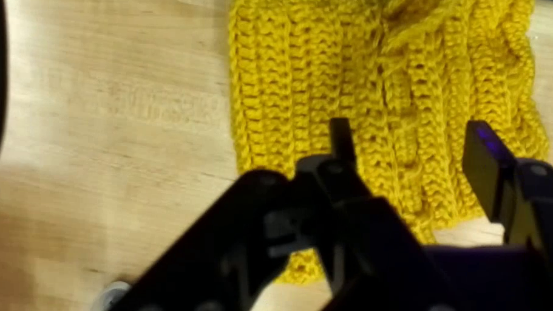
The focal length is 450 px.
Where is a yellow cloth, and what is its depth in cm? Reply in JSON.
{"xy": [407, 60], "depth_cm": 22.4}
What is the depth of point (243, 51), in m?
0.241
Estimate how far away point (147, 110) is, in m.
0.283
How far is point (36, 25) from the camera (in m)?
0.275
